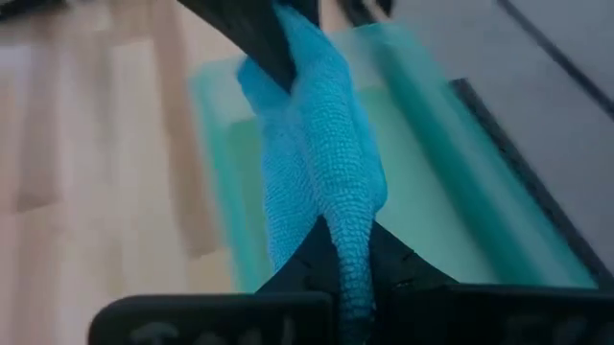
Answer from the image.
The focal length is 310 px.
Query: Give the depth of the point at (339, 262) relative to the camera.
Result: 7.3 cm
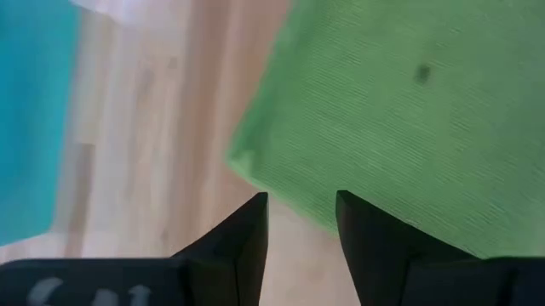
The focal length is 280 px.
Query: Give the depth of the point at (278, 252) relative to the camera.
Result: 16.8 cm
